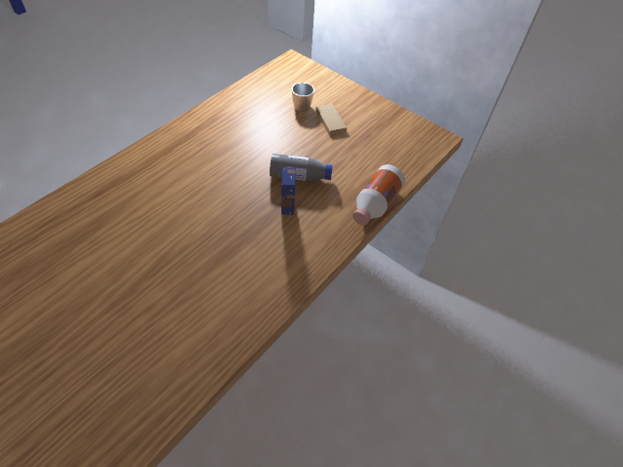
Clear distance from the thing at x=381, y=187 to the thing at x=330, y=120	15 centimetres
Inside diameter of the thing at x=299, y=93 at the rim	5 centimetres
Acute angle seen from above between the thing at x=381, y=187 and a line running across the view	58°
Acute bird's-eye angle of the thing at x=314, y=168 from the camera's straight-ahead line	88°
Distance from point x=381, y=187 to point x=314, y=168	13 centimetres
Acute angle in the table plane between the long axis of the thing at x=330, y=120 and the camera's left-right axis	71°
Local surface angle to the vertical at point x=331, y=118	90°
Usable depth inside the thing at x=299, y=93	4 centimetres
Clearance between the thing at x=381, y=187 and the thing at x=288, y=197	11 centimetres
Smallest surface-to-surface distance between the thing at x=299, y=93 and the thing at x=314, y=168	17 centimetres
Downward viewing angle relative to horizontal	52°
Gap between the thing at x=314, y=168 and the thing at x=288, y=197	3 centimetres
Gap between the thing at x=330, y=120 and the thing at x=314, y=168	11 centimetres
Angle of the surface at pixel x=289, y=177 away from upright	90°
